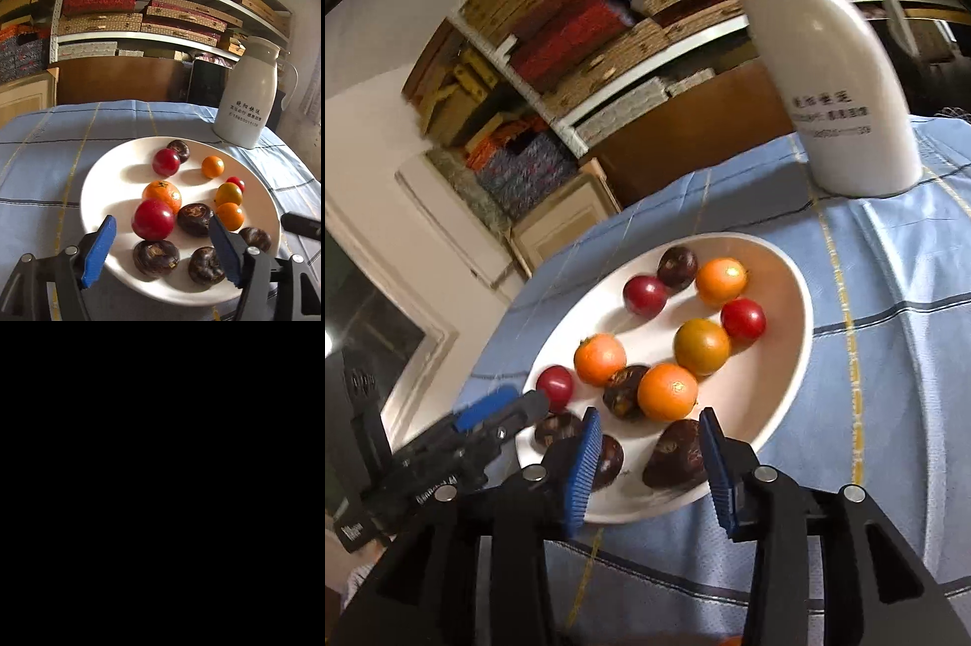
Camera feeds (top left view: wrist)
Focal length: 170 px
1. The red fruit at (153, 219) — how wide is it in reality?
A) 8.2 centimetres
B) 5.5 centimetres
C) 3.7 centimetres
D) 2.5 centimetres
C) 3.7 centimetres
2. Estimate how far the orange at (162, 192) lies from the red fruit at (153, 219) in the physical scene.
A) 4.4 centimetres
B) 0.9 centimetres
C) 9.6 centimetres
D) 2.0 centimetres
A) 4.4 centimetres
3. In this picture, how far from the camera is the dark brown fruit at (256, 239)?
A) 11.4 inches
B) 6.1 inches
B) 6.1 inches
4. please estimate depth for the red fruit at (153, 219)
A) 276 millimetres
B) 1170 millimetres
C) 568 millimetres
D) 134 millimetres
D) 134 millimetres
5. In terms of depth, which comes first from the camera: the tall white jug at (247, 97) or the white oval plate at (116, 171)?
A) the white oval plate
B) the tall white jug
A) the white oval plate
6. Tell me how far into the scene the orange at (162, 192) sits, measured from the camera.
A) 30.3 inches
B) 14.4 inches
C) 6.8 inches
C) 6.8 inches
